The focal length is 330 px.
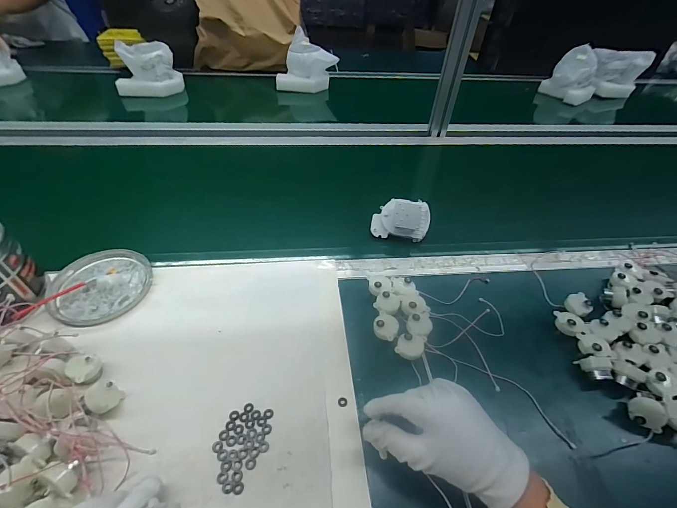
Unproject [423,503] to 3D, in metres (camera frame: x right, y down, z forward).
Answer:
(0.085, 0.250, 0.331)

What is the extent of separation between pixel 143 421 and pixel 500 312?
1.539 ft

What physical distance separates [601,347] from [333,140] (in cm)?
69.6

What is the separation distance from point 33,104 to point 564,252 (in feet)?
5.054

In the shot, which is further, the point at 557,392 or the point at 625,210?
the point at 625,210

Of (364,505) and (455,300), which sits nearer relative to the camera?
(364,505)

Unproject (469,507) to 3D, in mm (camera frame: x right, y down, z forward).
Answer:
(127, 245, 319)

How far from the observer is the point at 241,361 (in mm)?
417

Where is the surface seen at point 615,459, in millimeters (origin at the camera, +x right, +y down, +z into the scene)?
(298, 220, 354)

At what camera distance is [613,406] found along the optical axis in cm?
40.3

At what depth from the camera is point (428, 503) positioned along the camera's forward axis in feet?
1.087

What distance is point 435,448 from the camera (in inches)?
11.70

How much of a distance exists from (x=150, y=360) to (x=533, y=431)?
0.458 m

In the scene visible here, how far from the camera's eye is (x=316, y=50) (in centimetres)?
100.3

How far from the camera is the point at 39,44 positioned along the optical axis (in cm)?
124.7

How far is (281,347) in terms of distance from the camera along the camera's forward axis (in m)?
0.433

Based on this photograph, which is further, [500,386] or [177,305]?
[177,305]

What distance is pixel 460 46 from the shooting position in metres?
0.723

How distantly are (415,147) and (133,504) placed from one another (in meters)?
0.843

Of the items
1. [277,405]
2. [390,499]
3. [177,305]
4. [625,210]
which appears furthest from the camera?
[625,210]

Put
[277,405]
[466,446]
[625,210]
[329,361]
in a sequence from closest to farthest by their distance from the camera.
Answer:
[466,446] → [277,405] → [329,361] → [625,210]

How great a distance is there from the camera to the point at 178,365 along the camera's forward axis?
410mm

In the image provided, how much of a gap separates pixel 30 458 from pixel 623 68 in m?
1.594
